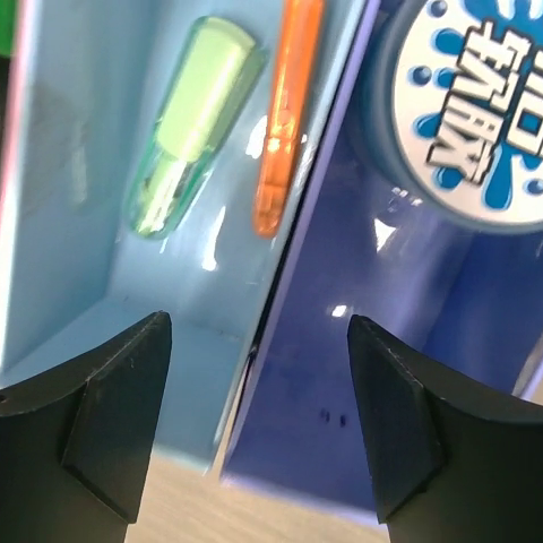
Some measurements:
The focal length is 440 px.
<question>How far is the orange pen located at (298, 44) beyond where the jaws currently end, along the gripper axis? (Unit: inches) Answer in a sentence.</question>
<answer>Along the tool axis, the orange pen located at (298, 44) sits beyond the tool tip by 2.3 inches.</answer>
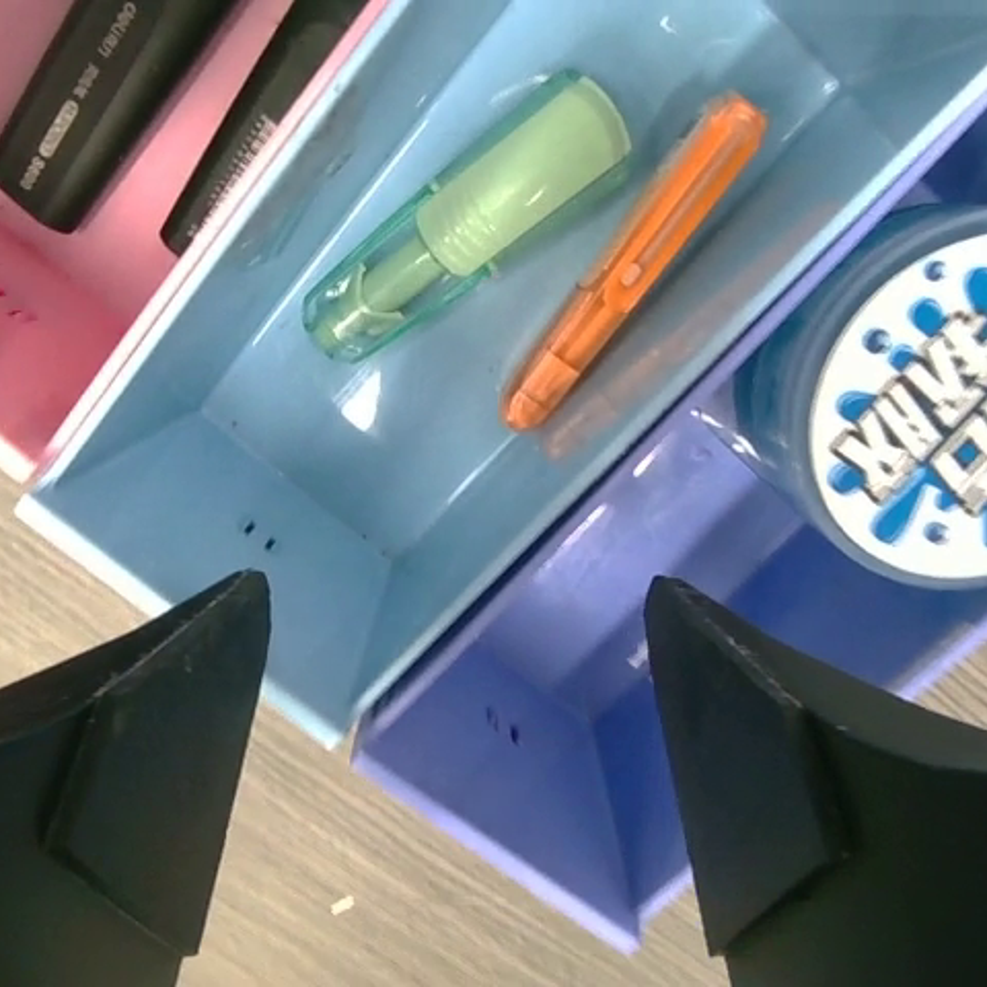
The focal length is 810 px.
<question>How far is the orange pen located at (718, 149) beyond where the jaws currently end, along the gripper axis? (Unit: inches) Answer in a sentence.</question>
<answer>Along the tool axis, the orange pen located at (718, 149) sits beyond the tool tip by 3.0 inches.</answer>
